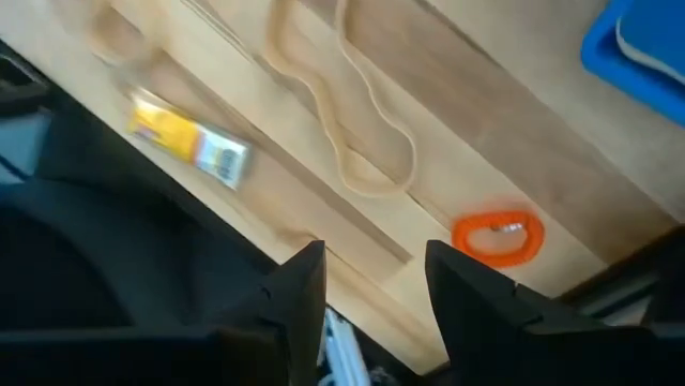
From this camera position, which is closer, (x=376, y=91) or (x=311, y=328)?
(x=311, y=328)

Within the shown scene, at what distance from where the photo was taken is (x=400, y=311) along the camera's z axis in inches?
11.04

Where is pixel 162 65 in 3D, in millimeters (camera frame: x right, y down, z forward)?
(-134, -90, 246)

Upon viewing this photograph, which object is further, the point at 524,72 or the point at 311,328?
the point at 524,72

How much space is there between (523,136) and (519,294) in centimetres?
15.4

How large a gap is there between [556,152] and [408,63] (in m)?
0.098

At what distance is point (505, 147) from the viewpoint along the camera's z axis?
20.3cm

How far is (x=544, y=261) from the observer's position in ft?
0.744

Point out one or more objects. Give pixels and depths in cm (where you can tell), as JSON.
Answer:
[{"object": "orange ring", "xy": [498, 238]}, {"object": "yellow packet", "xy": [192, 144], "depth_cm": 24.2}, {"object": "tan rubber band", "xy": [364, 139]}]

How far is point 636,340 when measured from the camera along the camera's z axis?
39 millimetres

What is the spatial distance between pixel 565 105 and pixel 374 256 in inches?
6.23

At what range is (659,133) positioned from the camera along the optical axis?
178 millimetres

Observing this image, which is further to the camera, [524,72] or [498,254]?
[498,254]

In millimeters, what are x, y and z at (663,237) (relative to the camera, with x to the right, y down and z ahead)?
(181, 26, 199)

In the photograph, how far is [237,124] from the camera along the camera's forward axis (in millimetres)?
249

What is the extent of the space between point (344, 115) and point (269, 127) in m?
0.056

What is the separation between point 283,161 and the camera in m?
0.252

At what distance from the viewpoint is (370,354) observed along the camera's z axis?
305 mm
